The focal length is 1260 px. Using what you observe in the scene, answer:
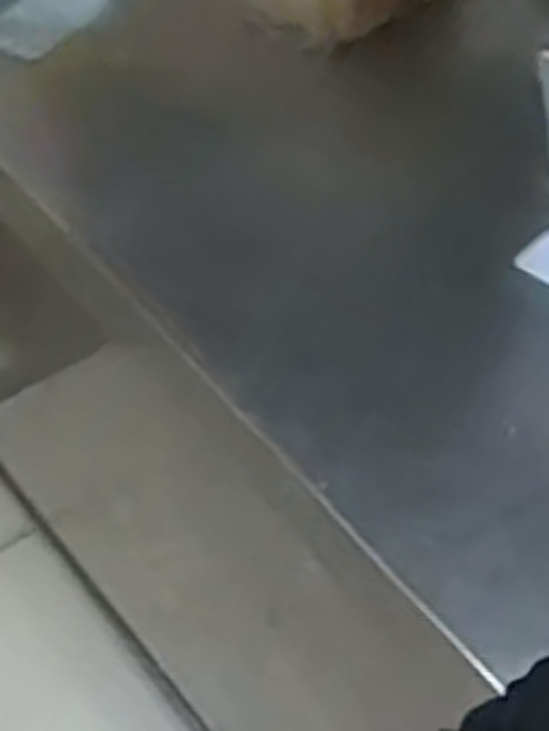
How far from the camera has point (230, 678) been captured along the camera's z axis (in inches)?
41.77

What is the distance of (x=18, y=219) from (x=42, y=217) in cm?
3.1

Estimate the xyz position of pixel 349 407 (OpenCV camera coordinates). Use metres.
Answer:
(0.040, 0.023, 0.672)

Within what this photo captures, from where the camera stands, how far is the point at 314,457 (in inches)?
25.39

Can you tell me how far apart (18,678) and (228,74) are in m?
0.838

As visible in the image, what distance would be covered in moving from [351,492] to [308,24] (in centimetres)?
41.2

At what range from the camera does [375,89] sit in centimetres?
91.6

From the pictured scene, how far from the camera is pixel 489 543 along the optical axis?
2.064 ft

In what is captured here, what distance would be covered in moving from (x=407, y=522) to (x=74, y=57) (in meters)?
0.504

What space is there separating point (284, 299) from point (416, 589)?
0.631 ft

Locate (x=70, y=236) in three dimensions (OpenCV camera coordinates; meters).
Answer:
(-0.121, -0.076, 0.763)

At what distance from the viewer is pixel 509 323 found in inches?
28.38

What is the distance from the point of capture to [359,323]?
70.0cm

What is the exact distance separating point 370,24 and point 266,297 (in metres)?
0.286

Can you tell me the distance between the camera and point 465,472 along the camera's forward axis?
0.663 meters

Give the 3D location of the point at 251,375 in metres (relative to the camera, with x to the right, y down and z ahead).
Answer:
(-0.012, 0.006, 0.678)

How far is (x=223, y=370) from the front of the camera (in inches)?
26.77

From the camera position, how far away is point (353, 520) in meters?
0.622
